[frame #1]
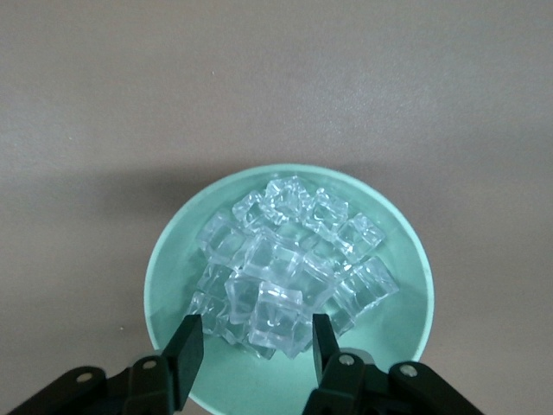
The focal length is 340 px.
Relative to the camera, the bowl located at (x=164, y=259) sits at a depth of 16.1 centimeters.
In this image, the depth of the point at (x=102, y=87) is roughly 19.2 centimeters.
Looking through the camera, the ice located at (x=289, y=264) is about 17.6 centimeters away.
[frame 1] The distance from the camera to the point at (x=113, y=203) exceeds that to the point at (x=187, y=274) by 2.7 centimeters.
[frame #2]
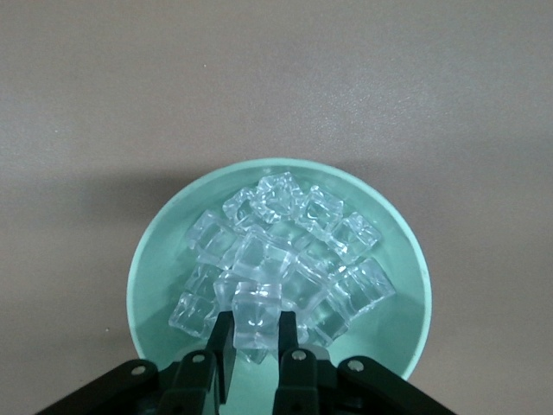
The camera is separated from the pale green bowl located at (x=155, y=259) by 15.7 centimeters.
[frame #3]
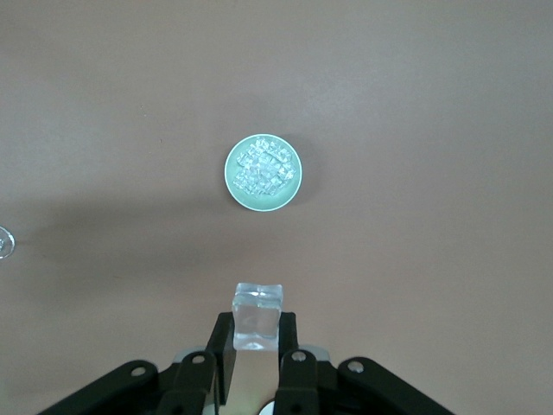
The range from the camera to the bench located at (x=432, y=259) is 66.2 centimeters.
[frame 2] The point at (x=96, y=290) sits 20.5 centimeters from the camera.
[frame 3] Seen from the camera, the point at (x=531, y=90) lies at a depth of 59.3 centimeters.
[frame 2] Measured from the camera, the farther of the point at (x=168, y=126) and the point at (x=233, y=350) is the point at (x=168, y=126).
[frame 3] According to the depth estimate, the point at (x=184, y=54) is 59.0 centimeters from the camera.
